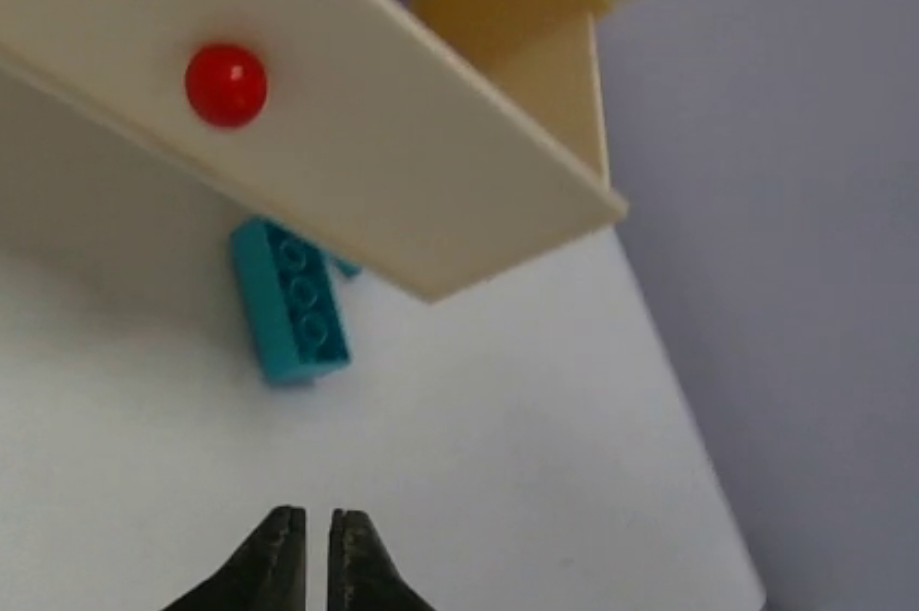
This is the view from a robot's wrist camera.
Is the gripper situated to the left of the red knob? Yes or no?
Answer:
No.
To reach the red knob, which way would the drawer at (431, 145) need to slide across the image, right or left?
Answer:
left
